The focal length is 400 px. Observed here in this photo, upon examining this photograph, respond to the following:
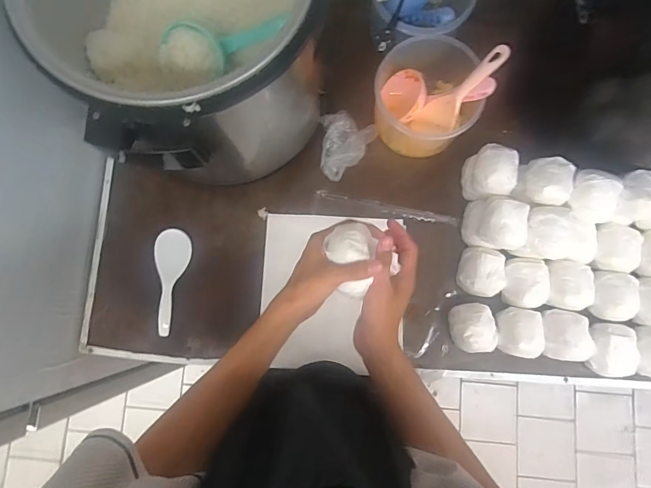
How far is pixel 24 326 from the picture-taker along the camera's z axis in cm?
58.0

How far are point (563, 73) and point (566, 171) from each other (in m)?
0.16

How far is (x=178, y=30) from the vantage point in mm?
570

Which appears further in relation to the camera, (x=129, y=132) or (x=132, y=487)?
(x=129, y=132)

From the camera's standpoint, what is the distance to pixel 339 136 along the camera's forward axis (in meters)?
0.71

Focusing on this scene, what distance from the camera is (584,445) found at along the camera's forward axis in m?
1.44

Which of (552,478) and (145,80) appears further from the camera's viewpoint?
(552,478)

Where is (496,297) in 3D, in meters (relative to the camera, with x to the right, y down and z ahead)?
(0.306, 0.096, 0.709)

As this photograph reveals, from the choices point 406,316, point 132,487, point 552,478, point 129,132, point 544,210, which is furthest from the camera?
point 552,478

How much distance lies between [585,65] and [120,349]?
0.91 m

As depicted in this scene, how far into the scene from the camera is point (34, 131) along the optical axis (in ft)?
1.77

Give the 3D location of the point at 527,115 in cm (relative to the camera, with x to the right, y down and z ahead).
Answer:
(36.7, -23.2, 72.0)

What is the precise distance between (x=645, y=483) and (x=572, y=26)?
1.62 meters

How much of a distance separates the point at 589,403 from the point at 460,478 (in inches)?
54.65

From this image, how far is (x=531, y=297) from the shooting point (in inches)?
26.74

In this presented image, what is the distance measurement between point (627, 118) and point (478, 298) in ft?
1.22

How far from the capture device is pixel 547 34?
64.5cm

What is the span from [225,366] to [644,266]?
710mm

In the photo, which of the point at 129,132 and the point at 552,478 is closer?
the point at 129,132

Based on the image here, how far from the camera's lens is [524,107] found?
0.72 m

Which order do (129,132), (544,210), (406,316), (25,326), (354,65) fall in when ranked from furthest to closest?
(354,65) → (406,316) → (544,210) → (25,326) → (129,132)

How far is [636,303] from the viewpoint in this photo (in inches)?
26.27

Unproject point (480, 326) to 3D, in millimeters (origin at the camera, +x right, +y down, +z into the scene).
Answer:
(258, 138, 660)
